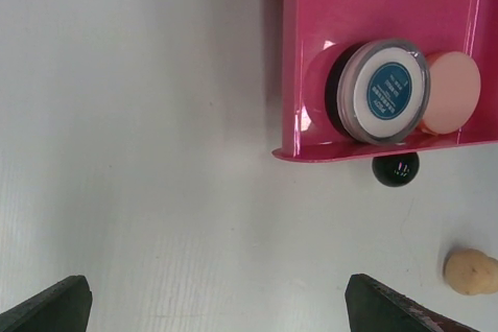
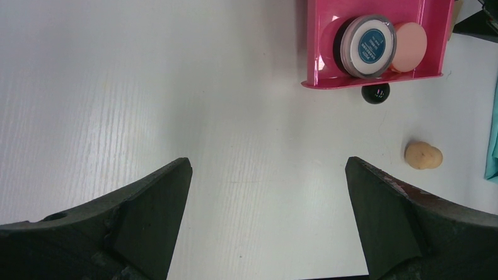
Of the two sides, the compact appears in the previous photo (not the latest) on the right.
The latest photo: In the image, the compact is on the right.
